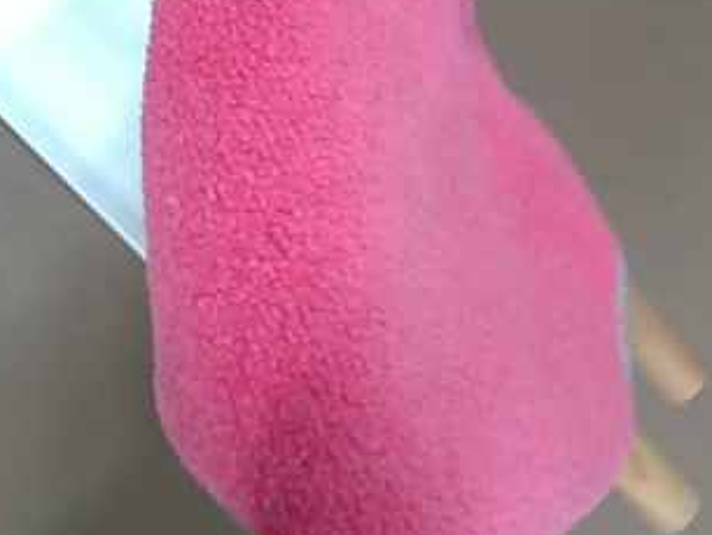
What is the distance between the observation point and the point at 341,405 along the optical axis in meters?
0.131

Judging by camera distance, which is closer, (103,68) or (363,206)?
(363,206)

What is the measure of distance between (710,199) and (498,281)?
0.943 ft

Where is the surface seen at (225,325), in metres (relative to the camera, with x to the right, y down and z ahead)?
(-0.019, 0.008, 0.135)

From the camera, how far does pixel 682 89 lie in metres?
0.393

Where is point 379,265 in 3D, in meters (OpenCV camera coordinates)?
(0.004, 0.000, 0.135)

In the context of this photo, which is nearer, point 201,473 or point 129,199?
point 201,473

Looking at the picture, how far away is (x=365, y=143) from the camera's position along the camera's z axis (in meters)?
0.138

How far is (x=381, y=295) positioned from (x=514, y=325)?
27 millimetres

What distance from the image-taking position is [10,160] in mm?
293

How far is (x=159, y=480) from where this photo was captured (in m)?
0.312

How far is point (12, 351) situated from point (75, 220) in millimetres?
45

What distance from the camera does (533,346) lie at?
0.150 meters

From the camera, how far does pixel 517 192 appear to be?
16.0 centimetres

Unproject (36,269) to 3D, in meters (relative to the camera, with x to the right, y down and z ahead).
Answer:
(-0.101, 0.000, 0.297)

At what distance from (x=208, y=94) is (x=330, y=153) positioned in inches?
0.84

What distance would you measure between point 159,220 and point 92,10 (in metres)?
0.182

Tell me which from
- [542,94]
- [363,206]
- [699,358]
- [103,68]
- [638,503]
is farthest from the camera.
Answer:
[699,358]

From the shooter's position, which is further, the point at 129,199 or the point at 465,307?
the point at 129,199

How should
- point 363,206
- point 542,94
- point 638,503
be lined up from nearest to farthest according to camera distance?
point 363,206, point 638,503, point 542,94

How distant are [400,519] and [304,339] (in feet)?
0.094

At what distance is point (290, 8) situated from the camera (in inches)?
5.52

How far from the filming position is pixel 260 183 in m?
0.136
